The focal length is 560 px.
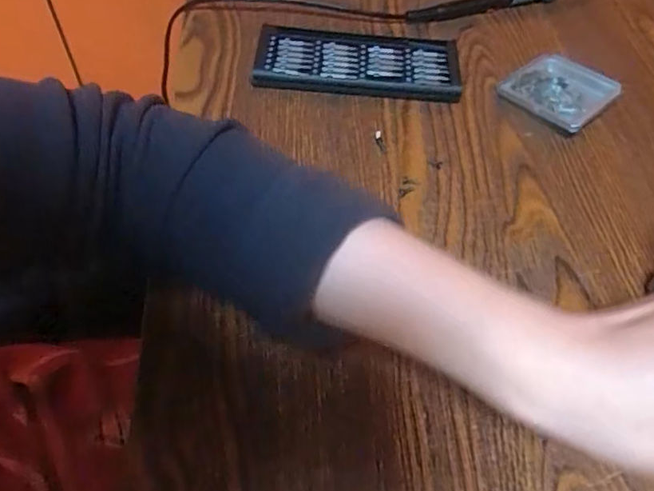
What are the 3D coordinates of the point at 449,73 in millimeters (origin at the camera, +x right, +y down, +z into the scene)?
(93, -130, 411)

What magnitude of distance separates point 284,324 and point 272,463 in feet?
0.23

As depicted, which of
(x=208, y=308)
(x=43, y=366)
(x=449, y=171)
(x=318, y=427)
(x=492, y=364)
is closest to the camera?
(x=492, y=364)

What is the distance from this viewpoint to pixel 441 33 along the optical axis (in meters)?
0.45

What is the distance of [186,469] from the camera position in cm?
27.4

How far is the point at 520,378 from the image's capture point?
0.19 m

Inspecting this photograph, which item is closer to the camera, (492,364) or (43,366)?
(492,364)

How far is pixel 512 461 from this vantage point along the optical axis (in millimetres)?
277

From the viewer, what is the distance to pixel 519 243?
1.117ft

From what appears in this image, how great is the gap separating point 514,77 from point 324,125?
0.15 m

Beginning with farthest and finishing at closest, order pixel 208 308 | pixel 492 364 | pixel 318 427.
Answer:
1. pixel 208 308
2. pixel 318 427
3. pixel 492 364

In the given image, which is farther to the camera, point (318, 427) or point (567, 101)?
point (567, 101)

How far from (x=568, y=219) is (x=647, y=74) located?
0.18m

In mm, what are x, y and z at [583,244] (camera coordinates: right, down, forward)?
(161, -1, 344)

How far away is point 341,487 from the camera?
0.27 metres

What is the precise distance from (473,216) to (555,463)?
0.492ft

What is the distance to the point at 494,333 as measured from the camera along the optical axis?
0.649 ft

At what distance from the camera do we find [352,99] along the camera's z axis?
412 mm

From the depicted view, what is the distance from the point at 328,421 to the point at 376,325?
9.0cm

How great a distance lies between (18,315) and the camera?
56.3 cm

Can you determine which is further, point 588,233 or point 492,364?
point 588,233

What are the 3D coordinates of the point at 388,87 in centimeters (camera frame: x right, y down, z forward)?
(4.7, -11.8, 41.0)

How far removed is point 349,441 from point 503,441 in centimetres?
7.6
